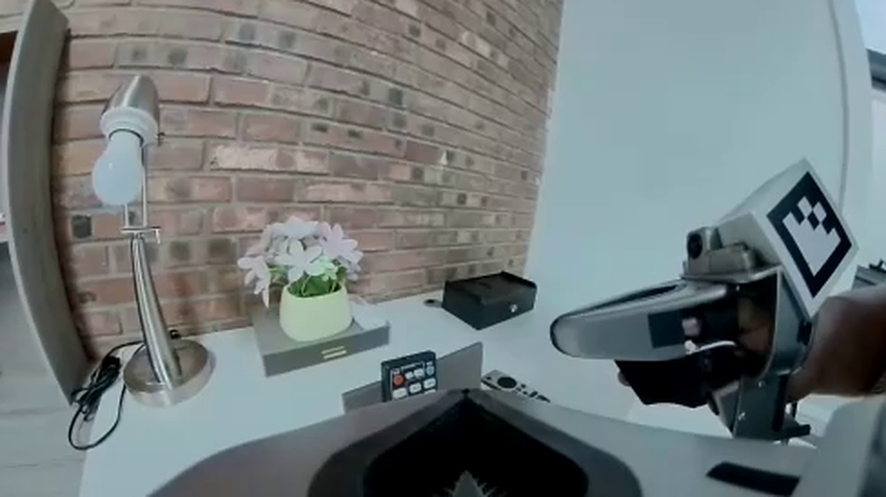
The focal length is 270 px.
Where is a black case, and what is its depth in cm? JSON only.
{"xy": [483, 302], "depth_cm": 63.9}
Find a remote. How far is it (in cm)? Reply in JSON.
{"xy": [411, 376], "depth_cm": 21.1}
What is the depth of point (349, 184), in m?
0.574
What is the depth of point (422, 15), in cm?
54.7
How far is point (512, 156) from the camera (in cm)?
93.3
